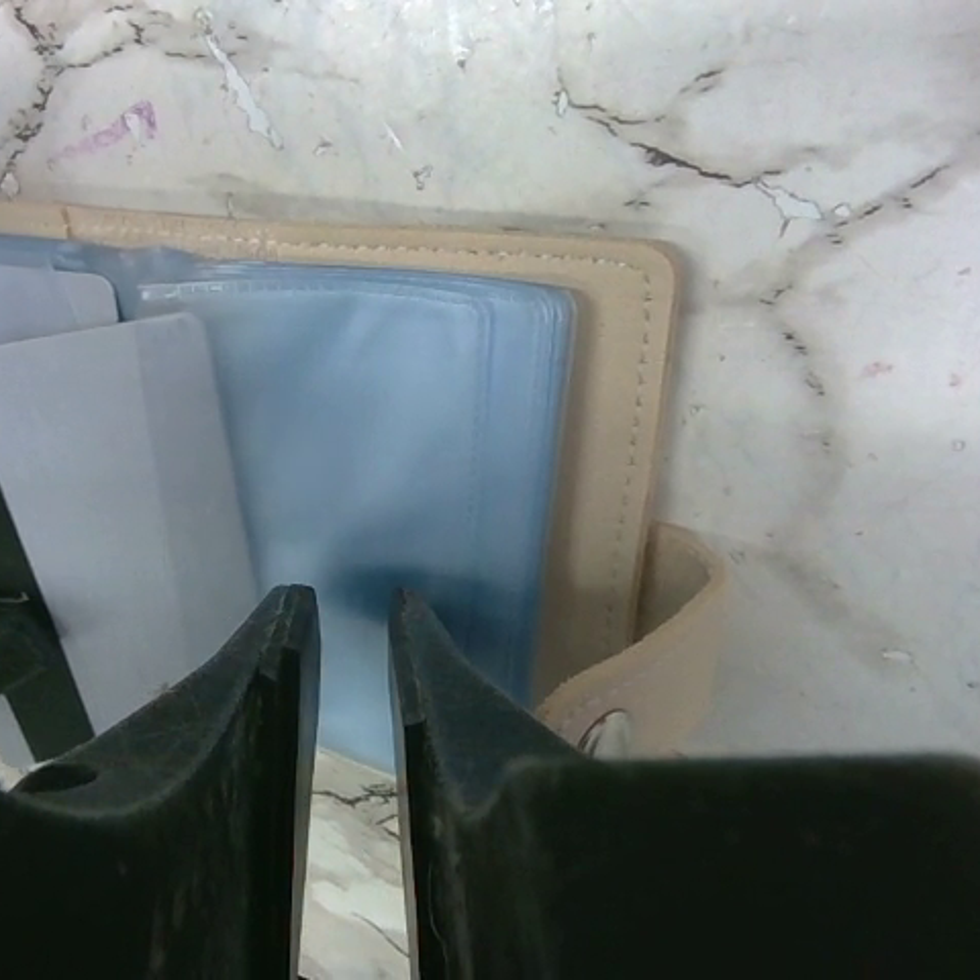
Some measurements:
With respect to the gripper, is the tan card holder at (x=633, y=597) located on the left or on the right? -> right
